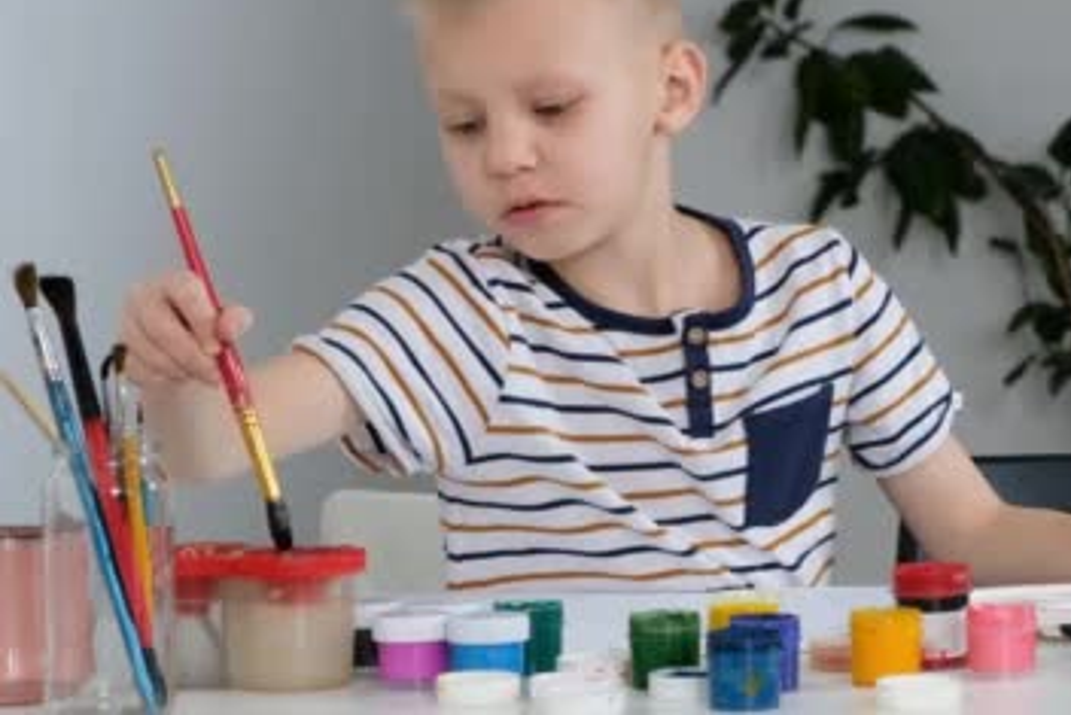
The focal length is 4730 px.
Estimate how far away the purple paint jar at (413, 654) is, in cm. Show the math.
Edge pixels: (408, 612), (408, 687)
True size ≈ 3.2 cm
Size in the image = 687 − 612 = 75 px
Depth = focal length × true size / size in the image = 4730 × 3.2 / 75 = 201.8 cm
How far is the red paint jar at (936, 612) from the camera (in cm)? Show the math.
Edge pixels: (931, 560), (931, 669)
True size ≈ 4.8 cm
Size in the image = 669 − 560 = 109 px
Depth = focal length × true size / size in the image = 4730 × 4.8 / 109 = 208.3 cm
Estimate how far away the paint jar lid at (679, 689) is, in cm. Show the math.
Edge pixels: (646, 689), (706, 689)
True size ≈ 2.5 cm
Size in the image = 706 − 646 = 60 px
Depth = focal length × true size / size in the image = 4730 × 2.5 / 60 = 197.1 cm
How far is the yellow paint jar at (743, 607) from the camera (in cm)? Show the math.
Edge pixels: (705, 618), (777, 598)
True size ≈ 3.3 cm
Size in the image = √((777 − 705)² + (618 − 598)²) = 75 px
Depth = focal length × true size / size in the image = 4730 × 3.3 / 75 = 208.1 cm
